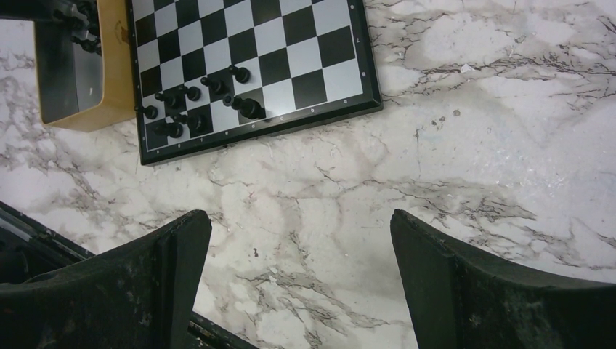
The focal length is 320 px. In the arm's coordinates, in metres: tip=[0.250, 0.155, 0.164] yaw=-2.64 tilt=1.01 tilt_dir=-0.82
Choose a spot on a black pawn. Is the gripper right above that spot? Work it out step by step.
Black pawn: at (216, 85)
Where the gripper would land: (364, 210)
Offset right in the picture ~ -0.144 m
Offset up in the picture ~ 0.128 m
Picture right, in the arm's axes = (cos(yaw), sin(yaw)) = (cos(-2.64), sin(-2.64)) = (-0.877, -0.481)
Picture up, in the arm's axes = (-sin(yaw), cos(yaw)) = (0.481, -0.877)
Move = offset right * picture right + offset up * picture up = -0.144 * (-0.877, -0.481) + 0.128 * (0.481, -0.877) = (0.188, -0.043) m
New position = tip + move = (0.250, 0.155) + (0.188, -0.043) = (0.438, 0.112) m
Distance to move = sqrt(0.188**2 + (-0.043)**2) = 0.193 m
Lined up (within 0.02 m)? 0.193 >= 0.02, so no
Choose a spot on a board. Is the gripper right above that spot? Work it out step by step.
Board: at (298, 40)
Where the gripper would land: (364, 210)
Offset right in the picture ~ -0.054 m
Offset up in the picture ~ 0.161 m
Picture right, in the arm's axes = (cos(yaw), sin(yaw)) = (cos(-2.64), sin(-2.64)) = (-0.877, -0.481)
Picture up, in the arm's axes = (-sin(yaw), cos(yaw)) = (0.481, -0.877)
Move = offset right * picture right + offset up * picture up = -0.054 * (-0.877, -0.481) + 0.161 * (0.481, -0.877) = (0.125, -0.115) m
New position = tip + move = (0.250, 0.155) + (0.125, -0.115) = (0.375, 0.040) m
Distance to move = sqrt(0.125**2 + (-0.115)**2) = 0.170 m
Lined up (within 0.02 m)? 0.170 >= 0.02, so no
